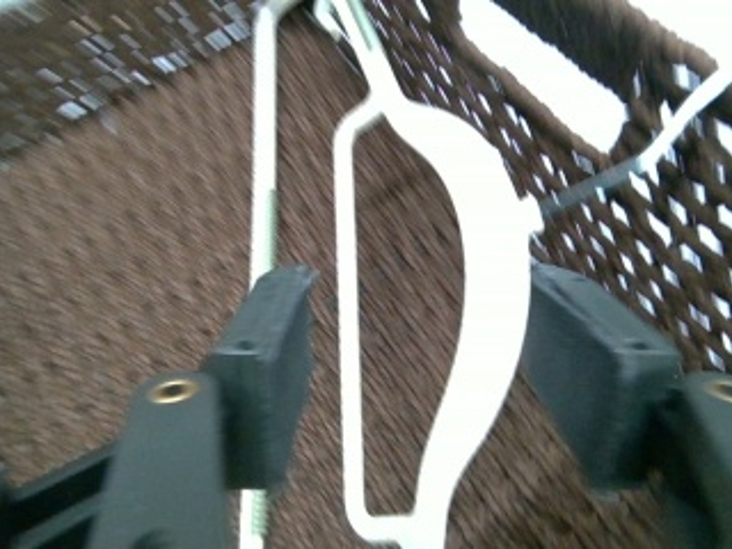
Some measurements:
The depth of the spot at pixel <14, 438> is 21 cm.
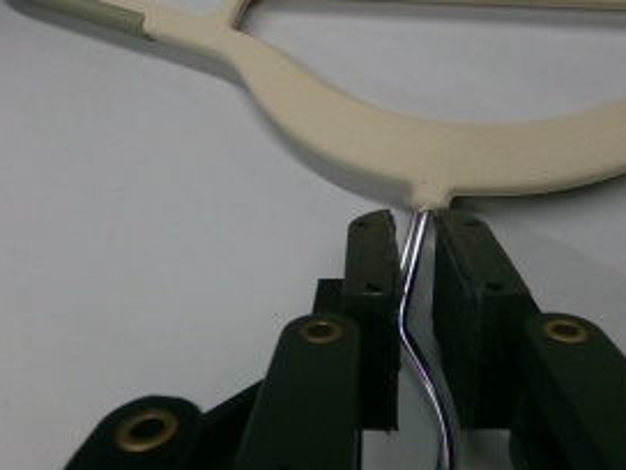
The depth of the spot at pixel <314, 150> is 13 cm.
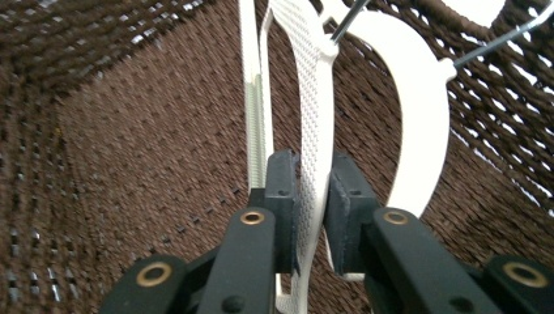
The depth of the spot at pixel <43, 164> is 20 cm.
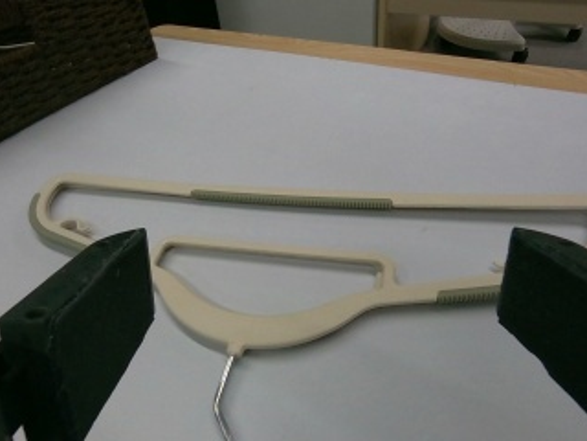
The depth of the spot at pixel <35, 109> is 42 cm.
